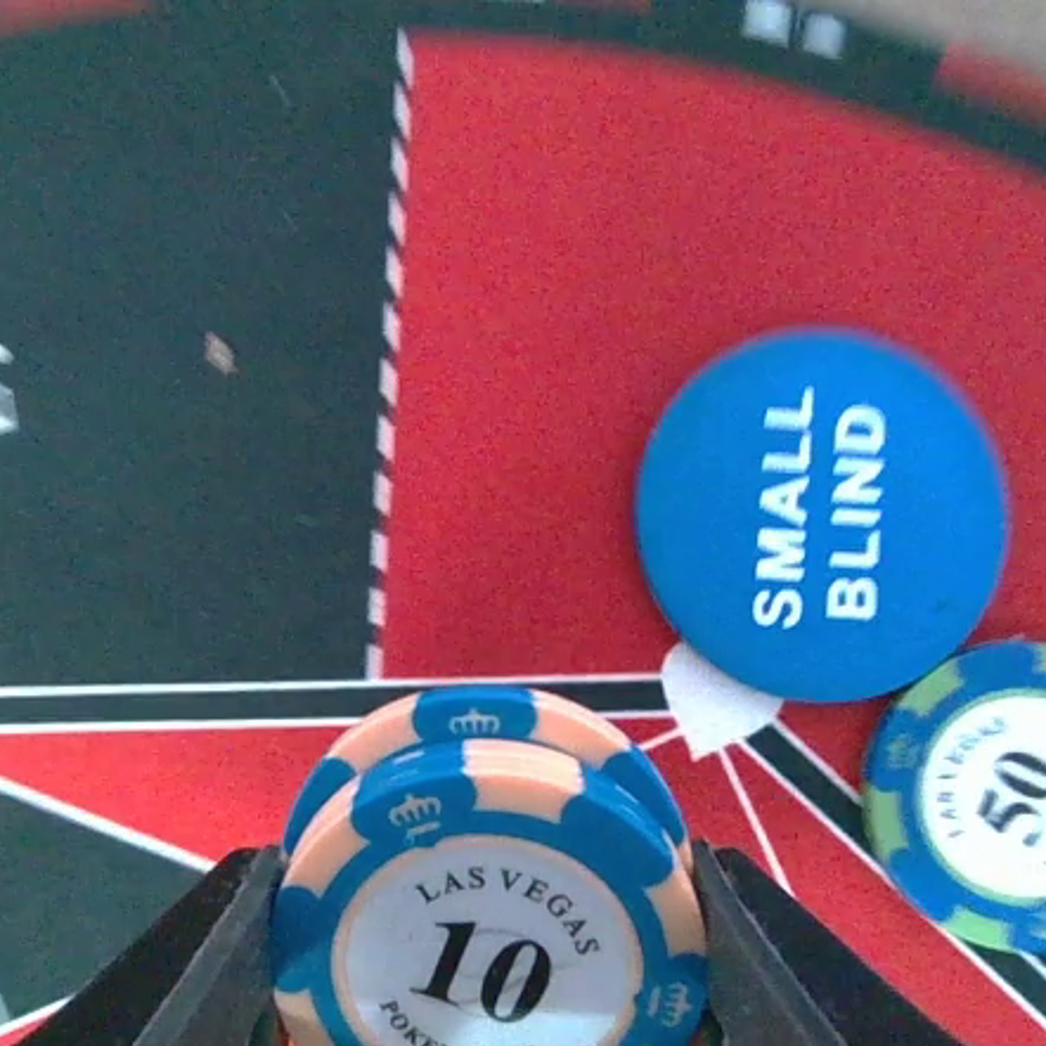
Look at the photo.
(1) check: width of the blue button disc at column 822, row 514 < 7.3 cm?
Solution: Yep
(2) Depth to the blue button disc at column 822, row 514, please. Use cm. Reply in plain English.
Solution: From the lens, the blue button disc at column 822, row 514 is about 11.7 cm away.
